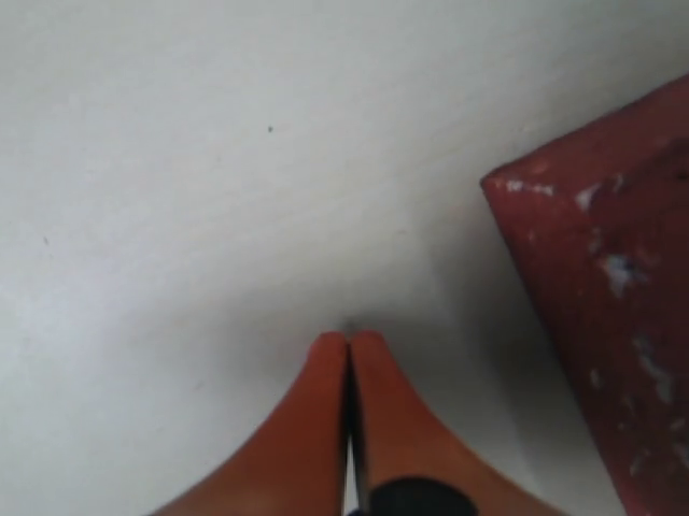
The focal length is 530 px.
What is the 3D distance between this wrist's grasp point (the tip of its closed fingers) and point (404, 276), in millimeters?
27

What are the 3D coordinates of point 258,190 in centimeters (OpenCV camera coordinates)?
(-2.0, -1.0, 12.4)

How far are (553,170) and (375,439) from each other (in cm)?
5.9

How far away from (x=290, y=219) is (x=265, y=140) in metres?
0.019

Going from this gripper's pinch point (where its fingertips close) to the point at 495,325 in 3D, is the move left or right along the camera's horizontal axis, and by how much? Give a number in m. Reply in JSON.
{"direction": "right", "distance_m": 0.036}

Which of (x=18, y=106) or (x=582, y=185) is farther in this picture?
(x=18, y=106)

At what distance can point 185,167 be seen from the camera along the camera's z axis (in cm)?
12.2

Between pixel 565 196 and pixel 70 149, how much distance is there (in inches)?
4.10

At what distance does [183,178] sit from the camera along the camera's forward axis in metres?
0.123

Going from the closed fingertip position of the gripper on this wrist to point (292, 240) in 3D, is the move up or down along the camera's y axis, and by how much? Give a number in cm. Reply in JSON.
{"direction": "up", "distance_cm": 3.0}

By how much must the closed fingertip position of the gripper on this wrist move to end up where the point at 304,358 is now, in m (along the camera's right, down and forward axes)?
(-0.011, -0.001, 0.010)

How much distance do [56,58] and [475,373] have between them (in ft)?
0.399

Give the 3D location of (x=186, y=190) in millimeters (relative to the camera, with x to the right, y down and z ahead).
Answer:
(-36, -10, 123)

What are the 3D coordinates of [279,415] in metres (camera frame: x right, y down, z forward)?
(-0.010, 0.028, 0.082)

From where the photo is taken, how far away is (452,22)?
12.2cm

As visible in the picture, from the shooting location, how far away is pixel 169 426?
13.0 cm

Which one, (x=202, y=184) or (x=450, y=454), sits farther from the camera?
(x=202, y=184)

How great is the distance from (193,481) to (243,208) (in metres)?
0.069

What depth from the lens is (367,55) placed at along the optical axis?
12.2 centimetres

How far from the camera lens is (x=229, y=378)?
0.424 feet

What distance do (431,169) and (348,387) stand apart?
0.182 ft

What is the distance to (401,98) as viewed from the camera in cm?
12.3

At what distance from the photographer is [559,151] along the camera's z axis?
0.113 metres

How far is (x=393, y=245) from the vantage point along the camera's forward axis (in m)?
0.127

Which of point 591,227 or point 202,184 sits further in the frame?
point 202,184
